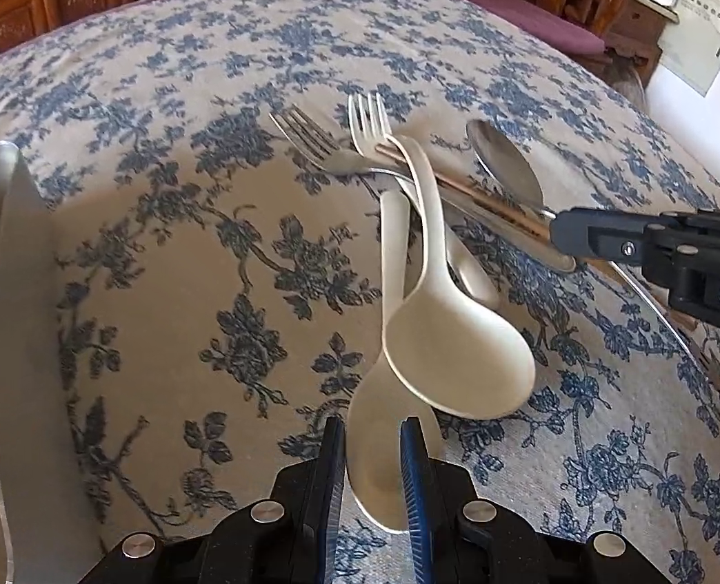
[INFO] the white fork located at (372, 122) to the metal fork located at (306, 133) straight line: 4.0 centimetres.
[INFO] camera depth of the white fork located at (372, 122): 24.4 centimetres.
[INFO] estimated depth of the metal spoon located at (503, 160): 17.4 centimetres.
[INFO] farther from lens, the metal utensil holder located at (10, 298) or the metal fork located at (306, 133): The metal fork.
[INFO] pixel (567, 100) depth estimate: 33.8 centimetres.
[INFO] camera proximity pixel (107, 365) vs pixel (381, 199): Pixel (107, 365).
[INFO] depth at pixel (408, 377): 13.9 centimetres.
